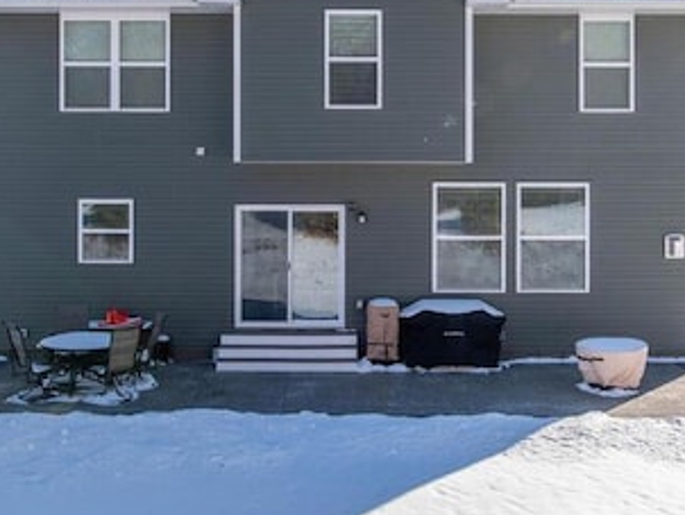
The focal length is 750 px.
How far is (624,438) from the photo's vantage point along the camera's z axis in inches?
333

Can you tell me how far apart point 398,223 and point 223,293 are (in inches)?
120

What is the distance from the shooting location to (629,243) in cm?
1225

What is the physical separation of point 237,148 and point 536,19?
5310 mm

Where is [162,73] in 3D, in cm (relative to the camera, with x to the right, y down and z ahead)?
(-294, -300, 1202)

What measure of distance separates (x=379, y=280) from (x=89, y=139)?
5255 mm

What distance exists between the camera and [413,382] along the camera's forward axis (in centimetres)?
1104

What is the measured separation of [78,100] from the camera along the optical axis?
12077 mm

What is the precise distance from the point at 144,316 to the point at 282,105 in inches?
161

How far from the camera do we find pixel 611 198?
480 inches

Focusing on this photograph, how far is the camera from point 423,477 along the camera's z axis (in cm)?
741

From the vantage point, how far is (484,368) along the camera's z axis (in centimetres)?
1168

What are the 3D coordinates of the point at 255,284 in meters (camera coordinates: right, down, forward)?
(-1.43, 0.42, 12.36)

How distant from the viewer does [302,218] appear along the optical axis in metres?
12.3

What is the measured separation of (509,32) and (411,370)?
5.64 metres

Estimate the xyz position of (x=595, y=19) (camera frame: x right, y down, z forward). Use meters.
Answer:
(4.16, -3.91, 11.96)

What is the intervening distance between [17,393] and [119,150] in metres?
4.05

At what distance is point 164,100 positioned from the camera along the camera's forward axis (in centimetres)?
1204
